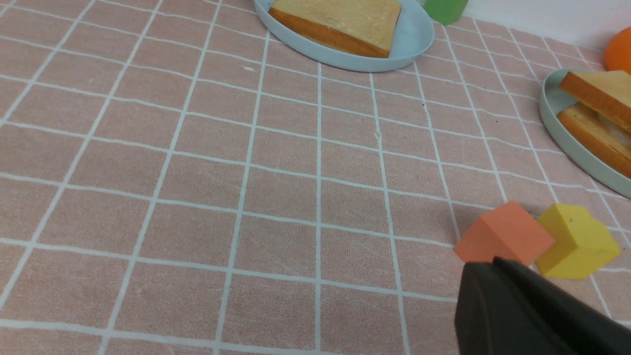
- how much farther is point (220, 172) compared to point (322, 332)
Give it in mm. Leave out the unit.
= 53
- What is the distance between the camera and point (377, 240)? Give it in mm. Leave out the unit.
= 276
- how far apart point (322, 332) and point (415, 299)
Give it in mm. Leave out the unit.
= 62
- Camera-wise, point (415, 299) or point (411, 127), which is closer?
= point (415, 299)
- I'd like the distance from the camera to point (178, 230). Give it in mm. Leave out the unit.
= 245
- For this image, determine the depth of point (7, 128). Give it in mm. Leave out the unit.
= 260
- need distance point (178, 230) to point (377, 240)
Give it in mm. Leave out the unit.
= 118
